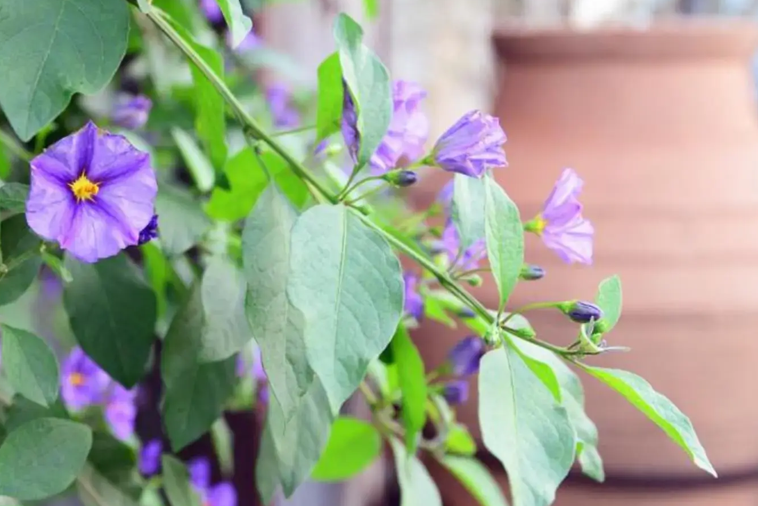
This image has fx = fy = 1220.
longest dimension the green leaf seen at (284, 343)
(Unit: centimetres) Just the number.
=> 6.3
